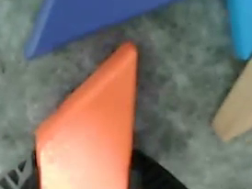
Input: Could you estimate how far point x=12, y=115 is from the camera? A rough figure will do.
Output: Around 10 centimeters.
Input: Is point x=82, y=184 at less than 4.8 centimeters from the camera? (Y/N)
Output: N.
Input: The orange parallelogram at x=86, y=158: less than 6 centimeters from camera? (Y/N)
Output: N.
Input: How much distance separates the camera from point x=185, y=45? A rough figure will do.
Output: Around 10 centimeters.
Input: Tell me the distance between point x=236, y=54 and the orange parallelogram at x=86, y=158. A rough figure will do.
Output: Around 4 centimeters.
Input: Kindly provide the distance between point x=82, y=184 and point x=9, y=86. A rough figure will do.
Output: Around 3 centimeters.
Input: What is the distance between the camera and point x=236, y=54? A rough figure will do.
Output: Around 10 centimeters.
Input: Depth reading at point x=217, y=50? A rough figure will do.
Output: Around 10 centimeters.
